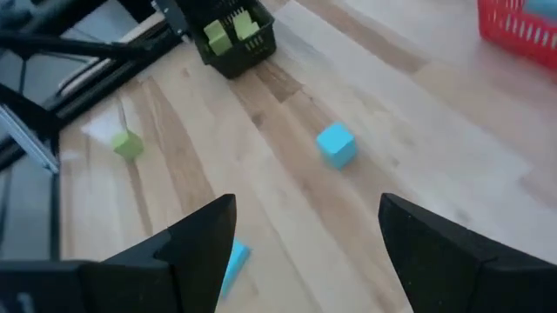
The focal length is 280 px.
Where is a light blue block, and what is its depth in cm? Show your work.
Position in the image: (335, 139)
Opposite edges: (324, 130), (351, 160)
Span in pixels = sqrt((351 - 324)^2 + (160 - 130)^2) = 40 px
Actual span ≈ 4.2 cm
Distance from the camera = focal length * actual span / span in pixels = 280 * 4.2 / 40 = 29.4 cm
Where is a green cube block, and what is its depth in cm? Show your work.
Position in the image: (126, 140)
Opposite edges: (118, 153), (137, 135)
Span in pixels = sqrt((137 - 118)^2 + (153 - 135)^2) = 26 px
Actual span ≈ 3.7 cm
Distance from the camera = focal length * actual span / span in pixels = 280 * 3.7 / 26 = 39.8 cm
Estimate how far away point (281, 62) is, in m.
0.412
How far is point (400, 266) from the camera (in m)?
0.090
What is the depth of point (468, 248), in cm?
6.3
